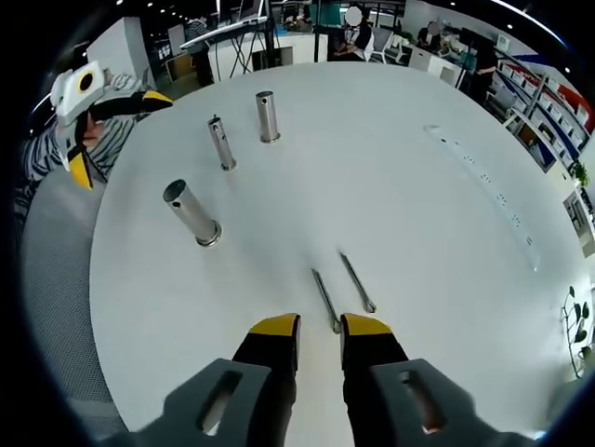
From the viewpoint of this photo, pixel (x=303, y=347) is 0.12 m away.
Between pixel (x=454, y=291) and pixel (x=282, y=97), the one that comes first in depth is pixel (x=454, y=291).
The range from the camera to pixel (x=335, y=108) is 0.27 m.
